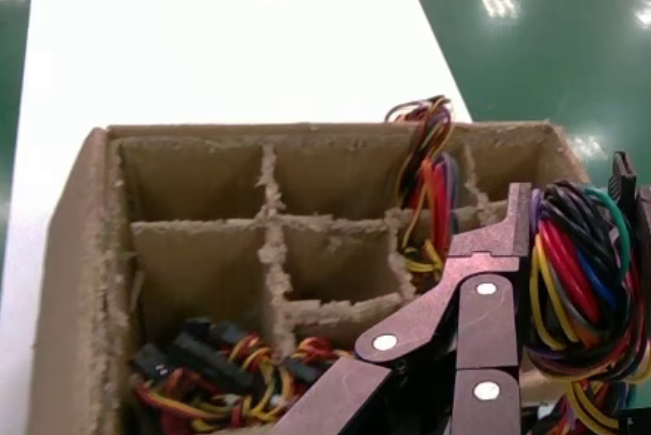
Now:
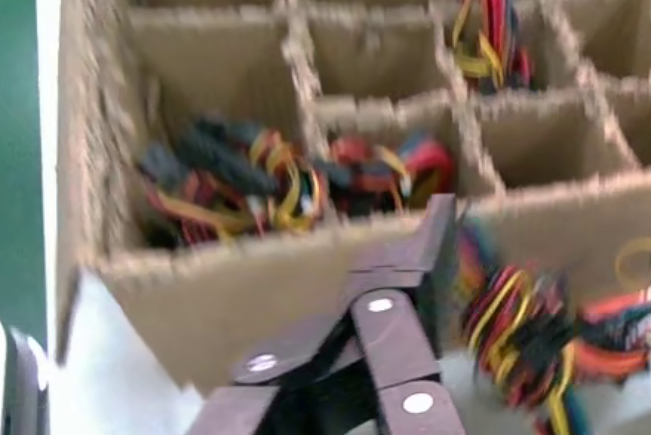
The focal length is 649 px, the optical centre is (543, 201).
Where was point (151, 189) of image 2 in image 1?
[141, 385]
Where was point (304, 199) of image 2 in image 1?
[274, 395]
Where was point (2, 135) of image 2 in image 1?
out of view
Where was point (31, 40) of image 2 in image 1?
out of view
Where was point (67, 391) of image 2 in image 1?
out of view
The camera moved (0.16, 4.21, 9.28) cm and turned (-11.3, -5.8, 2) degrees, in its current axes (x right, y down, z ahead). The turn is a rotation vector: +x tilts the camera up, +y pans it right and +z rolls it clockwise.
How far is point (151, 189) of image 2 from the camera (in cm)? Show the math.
In image 1: (141, 385)
Lens distortion: small
Without the rotation = (141, 385) rotated by (11.3, 5.8, -2) degrees = (243, 258)
Shift in x = 243 - 151 = 92 px
Pixels from centre = 243 - 543 = -300 px
Depth = (focal length · move right - pixels from centre · move ahead) / shift = (649 · 0.16 - (-300) · 9.28) / 92 = (103.84 - (-2784)) / 92 = 2887.84 / 92 = 31.4 cm
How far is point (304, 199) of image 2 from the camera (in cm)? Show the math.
In image 1: (274, 395)
Lens distortion: small
Without the rotation = (274, 395) rotated by (11.3, 5.8, -2) degrees = (361, 265)
Shift in y = 265 - 199 = 66 px
Pixels from centre = 265 - 201 = 64 px
Depth = (focal length · move down - pixels from centre · move ahead) / shift = (649 · 4.21 - 64 · 9.28) / 66 = (2732.29 - 593.92) / 66 = 2138.37 / 66 = 32.4 cm
